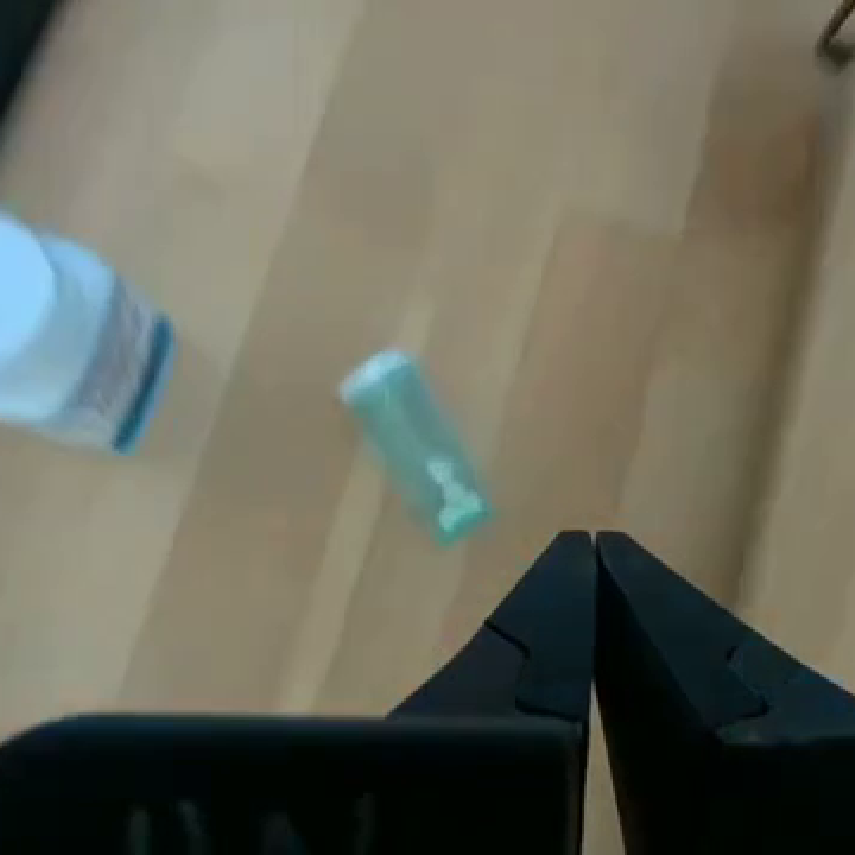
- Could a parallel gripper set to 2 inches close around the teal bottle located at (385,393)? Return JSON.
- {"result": true}
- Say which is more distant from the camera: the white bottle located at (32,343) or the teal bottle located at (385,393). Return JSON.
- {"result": "teal bottle"}
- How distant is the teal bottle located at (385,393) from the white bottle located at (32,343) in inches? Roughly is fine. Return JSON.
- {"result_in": 4}
